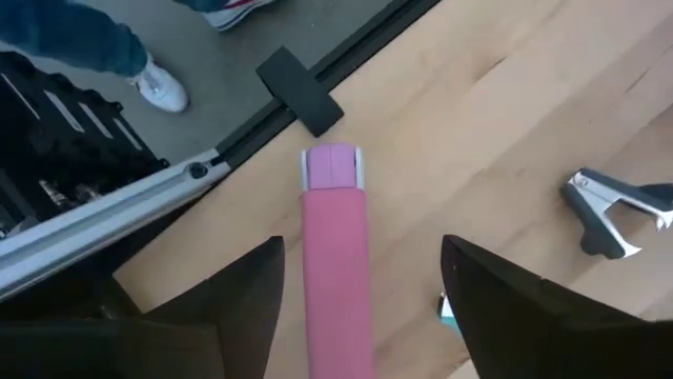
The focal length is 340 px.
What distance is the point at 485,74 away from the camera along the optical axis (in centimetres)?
23.9

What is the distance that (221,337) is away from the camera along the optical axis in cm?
5.8

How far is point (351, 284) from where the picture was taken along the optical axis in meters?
0.178

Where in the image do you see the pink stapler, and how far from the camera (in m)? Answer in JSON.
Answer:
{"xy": [337, 262], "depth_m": 0.178}

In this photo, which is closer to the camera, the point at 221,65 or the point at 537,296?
the point at 537,296

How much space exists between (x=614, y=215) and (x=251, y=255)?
247 millimetres

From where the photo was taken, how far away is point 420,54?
0.239m

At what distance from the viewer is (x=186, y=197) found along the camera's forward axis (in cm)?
22.5

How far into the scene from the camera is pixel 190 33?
0.830 m

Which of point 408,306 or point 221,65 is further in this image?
point 221,65

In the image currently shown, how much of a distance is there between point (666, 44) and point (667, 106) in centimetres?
4.3

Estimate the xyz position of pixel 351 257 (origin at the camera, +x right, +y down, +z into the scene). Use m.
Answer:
(0.010, 0.035, 0.181)

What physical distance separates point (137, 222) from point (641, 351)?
22.3cm

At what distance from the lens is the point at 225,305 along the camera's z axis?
2.42 inches

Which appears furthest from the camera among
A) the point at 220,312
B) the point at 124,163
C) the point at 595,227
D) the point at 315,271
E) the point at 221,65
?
the point at 221,65

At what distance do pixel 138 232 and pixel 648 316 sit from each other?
0.359 meters

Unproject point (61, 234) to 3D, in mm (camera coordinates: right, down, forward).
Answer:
(-143, 22, 177)

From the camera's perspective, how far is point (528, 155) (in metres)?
0.237
